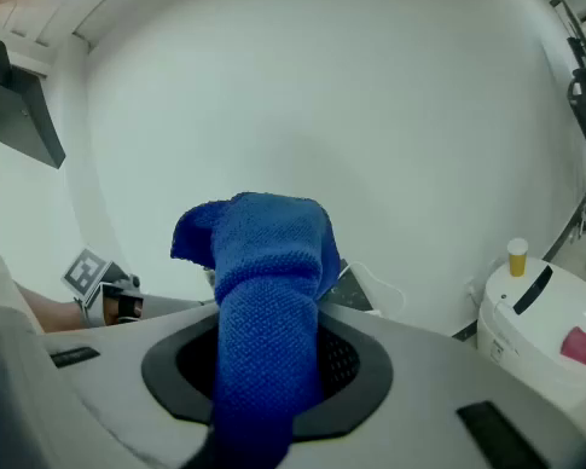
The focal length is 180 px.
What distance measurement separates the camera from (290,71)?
688 mm

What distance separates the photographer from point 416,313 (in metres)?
0.946

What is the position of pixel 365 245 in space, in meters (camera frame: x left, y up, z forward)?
(-0.350, -0.060, 0.874)

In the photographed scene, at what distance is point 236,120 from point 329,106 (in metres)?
0.455

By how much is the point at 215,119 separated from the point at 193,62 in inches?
16.50

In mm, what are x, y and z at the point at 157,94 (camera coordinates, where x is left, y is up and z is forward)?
(768, 783, 689)

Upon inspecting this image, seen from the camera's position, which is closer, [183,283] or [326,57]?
[326,57]

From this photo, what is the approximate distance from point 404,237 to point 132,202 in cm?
151.5

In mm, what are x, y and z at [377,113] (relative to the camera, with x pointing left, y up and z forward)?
(-428, 570, 738)

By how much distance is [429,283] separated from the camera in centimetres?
91.3

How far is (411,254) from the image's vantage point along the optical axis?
0.880 meters

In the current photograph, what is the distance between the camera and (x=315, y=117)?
2.450ft

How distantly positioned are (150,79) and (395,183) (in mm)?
1520

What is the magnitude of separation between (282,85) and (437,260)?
1.219 m

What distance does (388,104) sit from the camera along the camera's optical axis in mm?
726

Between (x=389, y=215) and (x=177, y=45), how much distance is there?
1.569m

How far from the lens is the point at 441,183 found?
809mm

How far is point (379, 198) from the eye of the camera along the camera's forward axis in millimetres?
829

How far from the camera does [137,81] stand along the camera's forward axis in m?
0.654
